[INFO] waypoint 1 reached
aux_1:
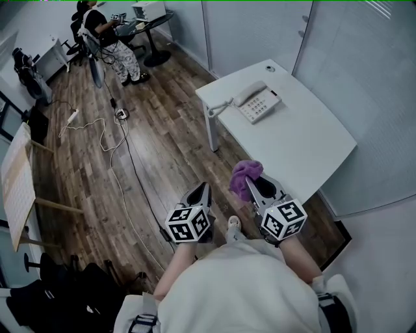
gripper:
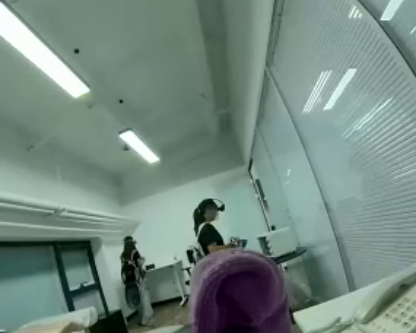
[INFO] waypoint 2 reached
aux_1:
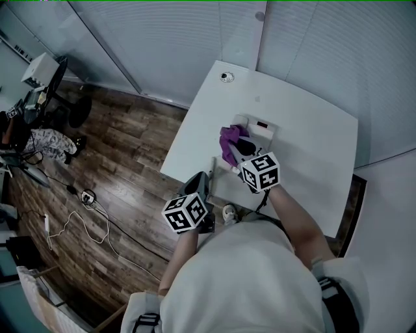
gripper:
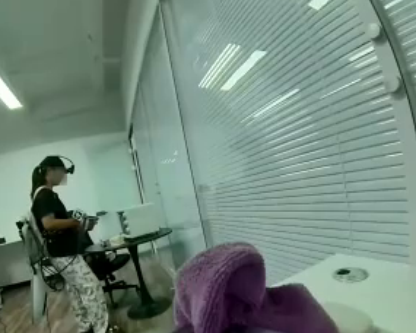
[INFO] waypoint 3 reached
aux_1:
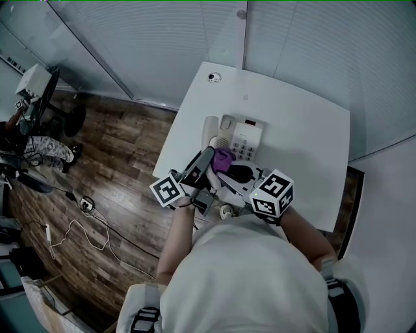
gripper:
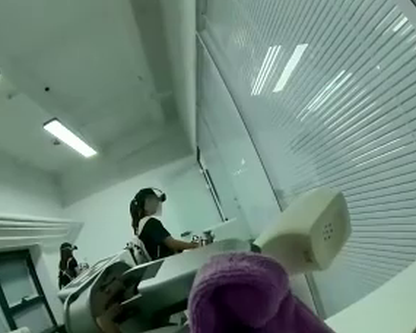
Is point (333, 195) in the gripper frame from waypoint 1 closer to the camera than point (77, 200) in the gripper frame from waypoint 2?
Yes
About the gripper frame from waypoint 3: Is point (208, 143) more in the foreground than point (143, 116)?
Yes
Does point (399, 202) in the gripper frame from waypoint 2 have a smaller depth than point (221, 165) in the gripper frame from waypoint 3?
Yes
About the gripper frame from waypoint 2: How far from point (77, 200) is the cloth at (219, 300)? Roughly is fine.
Approx. 4.4 metres
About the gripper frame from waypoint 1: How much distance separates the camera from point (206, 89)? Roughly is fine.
Approx. 3.8 metres
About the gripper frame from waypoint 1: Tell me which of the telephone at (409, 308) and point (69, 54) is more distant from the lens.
Point (69, 54)
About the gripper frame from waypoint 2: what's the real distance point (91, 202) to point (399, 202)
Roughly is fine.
Approx. 4.4 metres
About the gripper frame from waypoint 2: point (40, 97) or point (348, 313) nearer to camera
Point (348, 313)
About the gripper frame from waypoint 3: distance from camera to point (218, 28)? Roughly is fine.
Approx. 1.3 metres
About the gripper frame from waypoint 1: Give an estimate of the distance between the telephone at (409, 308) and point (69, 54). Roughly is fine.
Approx. 3.3 metres
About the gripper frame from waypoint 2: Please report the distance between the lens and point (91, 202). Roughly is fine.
Approx. 3.8 metres
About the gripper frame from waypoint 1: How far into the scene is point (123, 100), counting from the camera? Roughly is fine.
Approx. 3.4 metres
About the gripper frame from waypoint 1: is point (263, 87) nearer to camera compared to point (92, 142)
Yes
